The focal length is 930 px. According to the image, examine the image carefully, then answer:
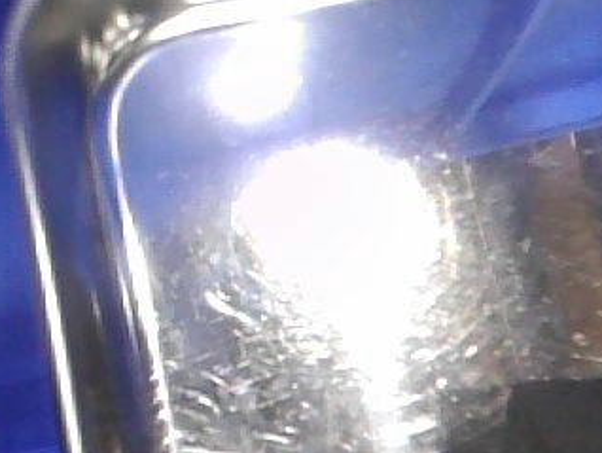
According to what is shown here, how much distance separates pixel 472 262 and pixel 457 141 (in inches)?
0.96

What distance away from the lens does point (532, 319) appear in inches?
7.35

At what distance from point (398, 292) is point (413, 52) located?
0.153ft

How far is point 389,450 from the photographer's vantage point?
0.172 meters

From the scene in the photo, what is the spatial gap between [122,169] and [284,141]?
3.4 centimetres

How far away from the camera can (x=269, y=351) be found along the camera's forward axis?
0.168 metres

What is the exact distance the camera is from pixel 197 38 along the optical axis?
143mm

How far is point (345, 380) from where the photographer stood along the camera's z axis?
17.2 cm

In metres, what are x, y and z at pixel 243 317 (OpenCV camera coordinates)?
(-0.010, 0.016, 0.168)

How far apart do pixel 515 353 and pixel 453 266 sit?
2.0 centimetres

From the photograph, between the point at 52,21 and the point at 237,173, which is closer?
the point at 52,21

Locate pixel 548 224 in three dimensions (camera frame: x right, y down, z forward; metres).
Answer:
(0.049, -0.001, 0.192)

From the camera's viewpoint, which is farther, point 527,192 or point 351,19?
point 527,192

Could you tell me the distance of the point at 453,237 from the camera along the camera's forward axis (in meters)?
0.185

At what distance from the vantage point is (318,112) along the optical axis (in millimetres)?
170

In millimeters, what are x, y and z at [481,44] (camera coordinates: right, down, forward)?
(31, -32, 164)

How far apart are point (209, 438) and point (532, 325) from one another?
68 mm

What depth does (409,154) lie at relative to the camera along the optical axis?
0.185 metres

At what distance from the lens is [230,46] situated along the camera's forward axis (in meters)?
0.145

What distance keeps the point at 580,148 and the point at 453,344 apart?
51mm

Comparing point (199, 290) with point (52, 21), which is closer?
point (52, 21)
